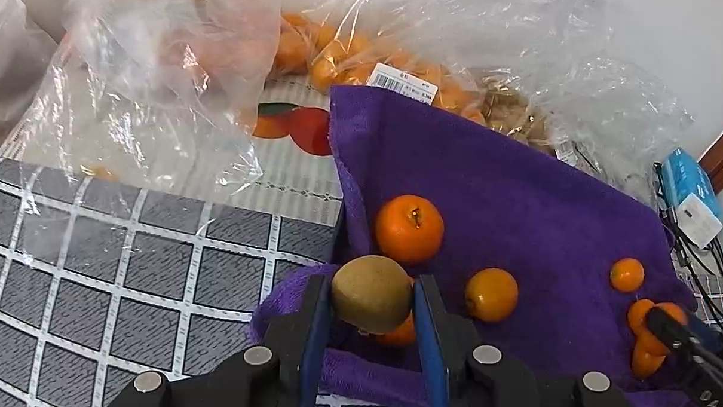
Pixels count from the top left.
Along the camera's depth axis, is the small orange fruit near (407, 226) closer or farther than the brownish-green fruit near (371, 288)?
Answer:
farther
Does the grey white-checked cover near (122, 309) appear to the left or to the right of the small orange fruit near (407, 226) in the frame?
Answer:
left
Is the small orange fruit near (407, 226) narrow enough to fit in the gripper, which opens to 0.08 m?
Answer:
yes
